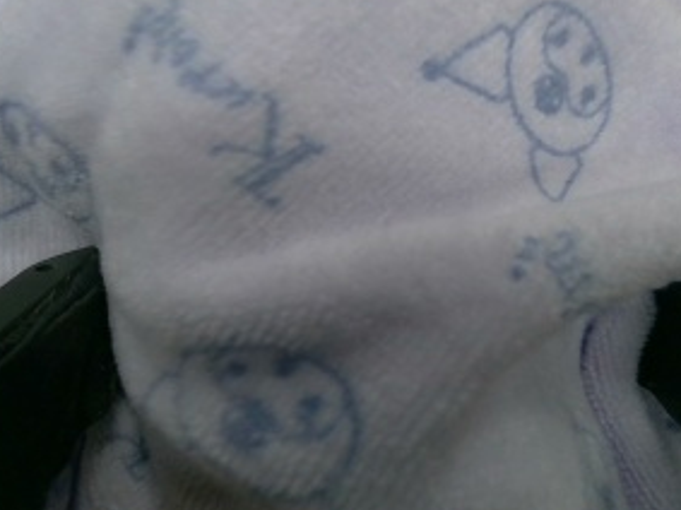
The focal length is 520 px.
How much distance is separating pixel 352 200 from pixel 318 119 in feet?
0.04

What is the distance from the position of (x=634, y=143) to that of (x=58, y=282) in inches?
3.35

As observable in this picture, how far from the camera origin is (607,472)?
0.261ft

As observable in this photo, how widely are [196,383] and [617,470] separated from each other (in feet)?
0.21

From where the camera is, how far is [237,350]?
0.217 ft

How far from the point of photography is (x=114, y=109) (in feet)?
0.24

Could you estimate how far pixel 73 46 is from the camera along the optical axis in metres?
0.08

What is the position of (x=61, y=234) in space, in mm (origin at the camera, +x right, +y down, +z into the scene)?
(-49, -4, 90)

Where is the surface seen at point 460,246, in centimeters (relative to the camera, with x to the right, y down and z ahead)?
(1.5, -0.1, 6.6)

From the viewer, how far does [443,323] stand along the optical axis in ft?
0.21

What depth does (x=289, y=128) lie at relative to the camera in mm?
65

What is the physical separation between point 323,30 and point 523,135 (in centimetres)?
3.0

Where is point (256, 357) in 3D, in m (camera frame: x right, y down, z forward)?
(-0.011, 0.013, 0.066)

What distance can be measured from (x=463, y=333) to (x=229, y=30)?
0.160ft

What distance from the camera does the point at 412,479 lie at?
0.07 metres

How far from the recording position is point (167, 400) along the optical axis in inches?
2.71

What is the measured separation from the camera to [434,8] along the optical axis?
7.0 centimetres
